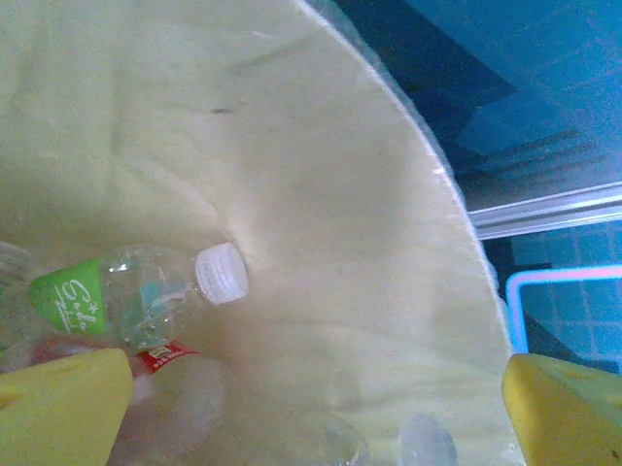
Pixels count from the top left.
Compare the point at x=475, y=183 with the bin at x=321, y=175: which one is closer to the camera?
The bin at x=321, y=175.
Compare the point at x=443, y=245 with the white cap at x=223, y=274: which one is closer to the camera?
The point at x=443, y=245.
Compare the point at x=426, y=361 with the point at x=255, y=331: which one is closer to the camera?
The point at x=426, y=361.
Compare the point at x=84, y=449 with the point at x=528, y=263: which one is closer to the camera?
The point at x=84, y=449.
I want to know how far the point at x=308, y=397 is from the camera. (Unit: inches)
8.1 in.
Next, the distance between the bin at x=321, y=175 and the white cap at x=223, y=274. (Unit: inches)
3.6 in.
